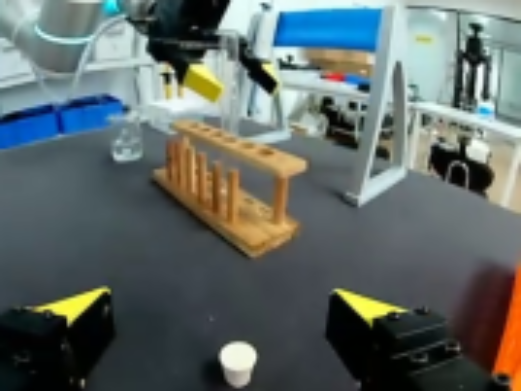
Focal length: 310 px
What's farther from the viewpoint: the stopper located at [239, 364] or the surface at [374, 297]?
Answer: surface at [374, 297]
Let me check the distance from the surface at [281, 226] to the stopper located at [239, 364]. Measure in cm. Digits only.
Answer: 17.6
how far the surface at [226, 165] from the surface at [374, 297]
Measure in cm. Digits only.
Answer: 33.6
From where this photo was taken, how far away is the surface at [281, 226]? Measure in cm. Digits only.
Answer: 31.7
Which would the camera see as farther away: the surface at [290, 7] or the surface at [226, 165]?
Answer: surface at [290, 7]
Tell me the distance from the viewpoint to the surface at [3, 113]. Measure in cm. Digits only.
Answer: 160.4
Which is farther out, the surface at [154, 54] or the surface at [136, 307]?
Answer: surface at [154, 54]
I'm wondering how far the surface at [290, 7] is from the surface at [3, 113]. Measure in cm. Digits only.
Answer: 309.7
